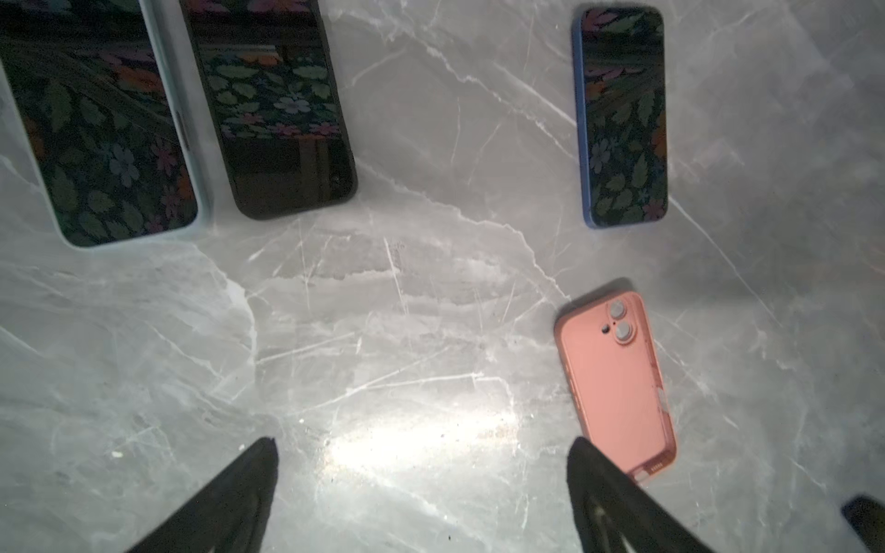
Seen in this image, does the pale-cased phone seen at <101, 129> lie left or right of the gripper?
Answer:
left
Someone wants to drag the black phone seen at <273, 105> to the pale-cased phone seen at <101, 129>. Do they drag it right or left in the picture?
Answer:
left
